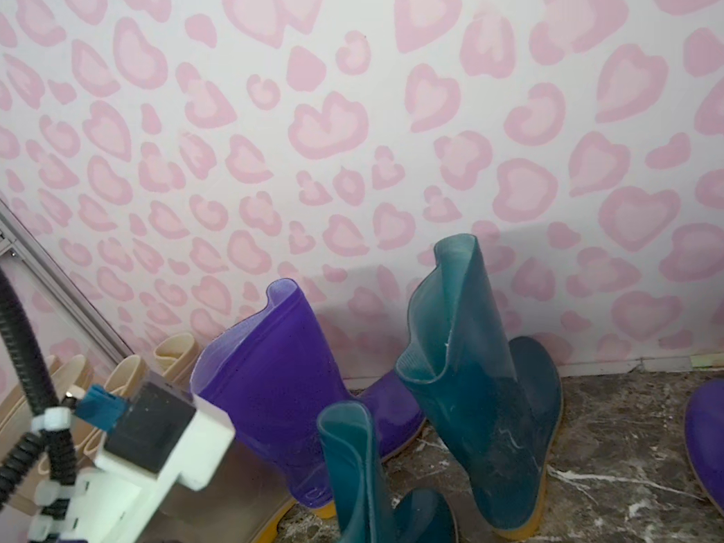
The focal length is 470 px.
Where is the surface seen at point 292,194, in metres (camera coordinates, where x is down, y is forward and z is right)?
(-0.092, 0.613, -0.091)

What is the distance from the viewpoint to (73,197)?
2.353ft

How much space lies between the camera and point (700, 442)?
0.450 meters

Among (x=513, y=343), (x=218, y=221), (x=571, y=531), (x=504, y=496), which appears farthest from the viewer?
(x=218, y=221)

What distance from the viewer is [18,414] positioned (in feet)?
1.729

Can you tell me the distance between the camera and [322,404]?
0.528m

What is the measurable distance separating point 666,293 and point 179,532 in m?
0.638

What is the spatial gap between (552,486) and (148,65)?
651 mm

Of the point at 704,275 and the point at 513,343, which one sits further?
the point at 513,343

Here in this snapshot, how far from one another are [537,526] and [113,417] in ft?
1.490

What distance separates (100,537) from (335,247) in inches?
18.91

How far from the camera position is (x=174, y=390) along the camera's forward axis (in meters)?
0.196

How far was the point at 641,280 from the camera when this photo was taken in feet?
1.796

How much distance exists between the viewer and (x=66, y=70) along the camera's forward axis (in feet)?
1.967

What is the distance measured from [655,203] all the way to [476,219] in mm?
183

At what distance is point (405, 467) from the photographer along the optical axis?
0.593 m

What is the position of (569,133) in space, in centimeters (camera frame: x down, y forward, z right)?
(-12.8, 48.0, 20.8)

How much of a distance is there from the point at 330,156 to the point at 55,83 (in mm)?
376

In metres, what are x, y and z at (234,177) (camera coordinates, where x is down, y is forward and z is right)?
(-0.114, 0.622, -0.169)

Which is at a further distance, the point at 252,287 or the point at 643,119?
the point at 252,287

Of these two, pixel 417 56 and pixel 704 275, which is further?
pixel 704 275

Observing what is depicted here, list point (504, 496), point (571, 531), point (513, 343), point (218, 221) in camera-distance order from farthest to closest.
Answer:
point (218, 221) > point (513, 343) > point (571, 531) > point (504, 496)

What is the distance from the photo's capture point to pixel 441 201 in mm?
560
